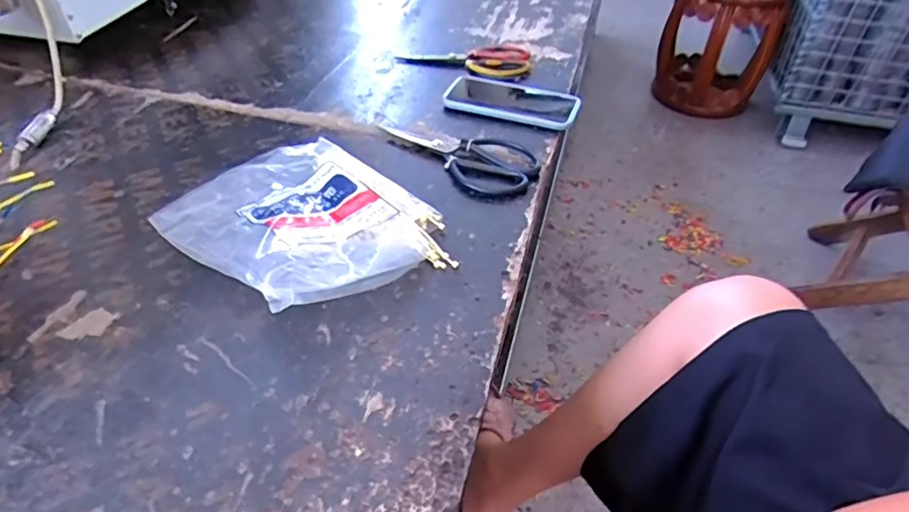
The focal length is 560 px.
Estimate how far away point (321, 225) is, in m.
0.50
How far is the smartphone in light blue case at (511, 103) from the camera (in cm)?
71.6
